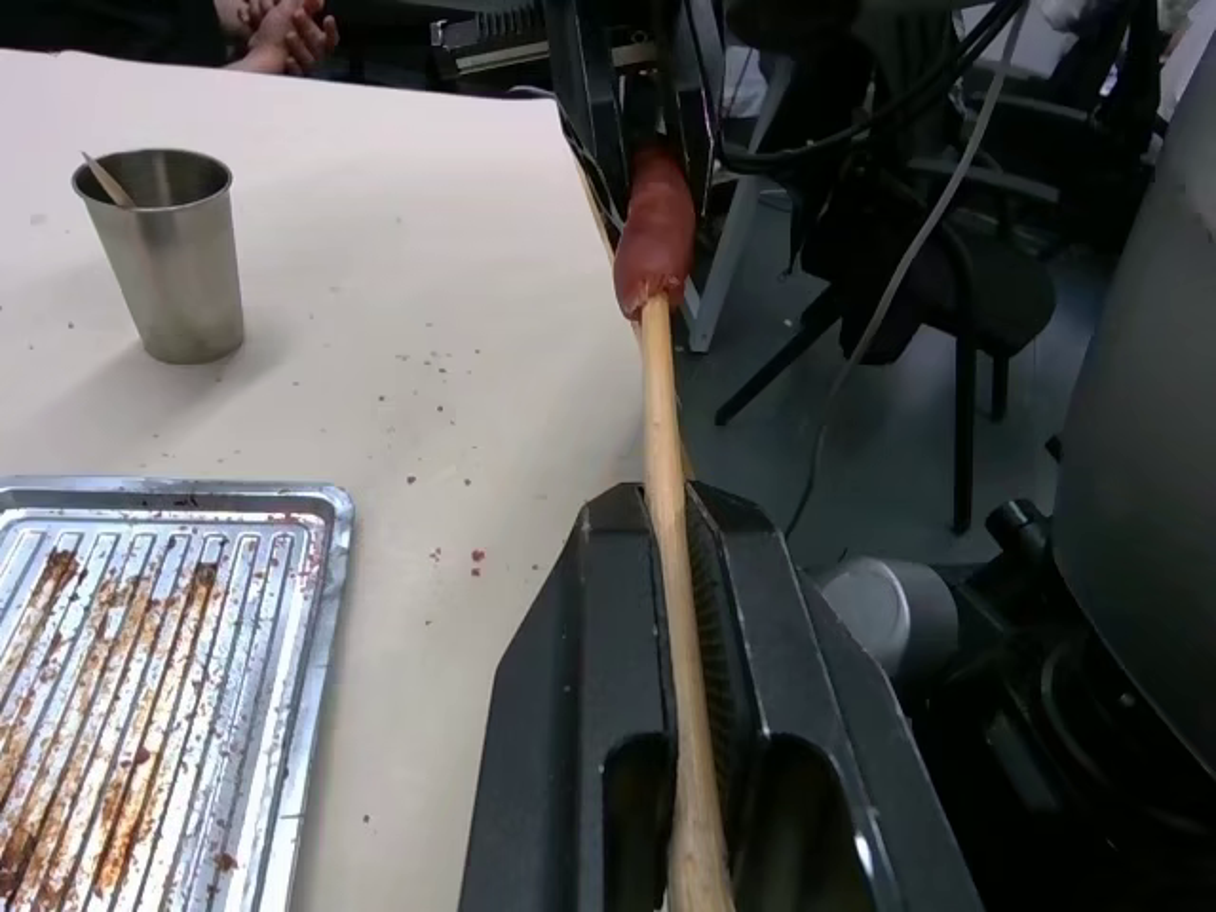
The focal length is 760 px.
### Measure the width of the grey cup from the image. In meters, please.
Approximately 0.06 meters.

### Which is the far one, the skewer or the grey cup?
It would be the grey cup.

